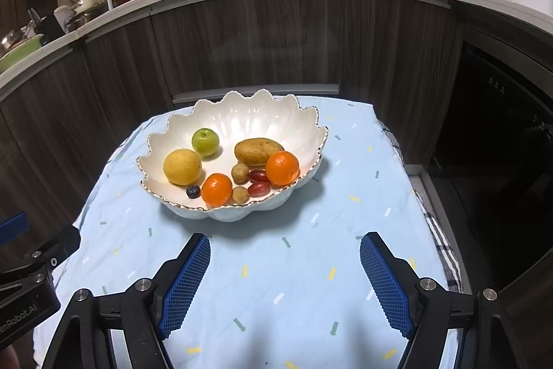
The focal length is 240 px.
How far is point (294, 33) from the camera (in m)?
0.61
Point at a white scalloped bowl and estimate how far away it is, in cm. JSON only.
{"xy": [237, 117], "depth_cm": 43.5}
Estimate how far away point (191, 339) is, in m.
0.19
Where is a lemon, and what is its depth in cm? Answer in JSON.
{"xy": [183, 163], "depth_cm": 32.4}
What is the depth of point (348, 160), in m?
0.37
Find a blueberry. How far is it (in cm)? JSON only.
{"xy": [194, 191], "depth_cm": 32.5}
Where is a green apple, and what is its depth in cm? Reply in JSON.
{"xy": [204, 140], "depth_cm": 37.1}
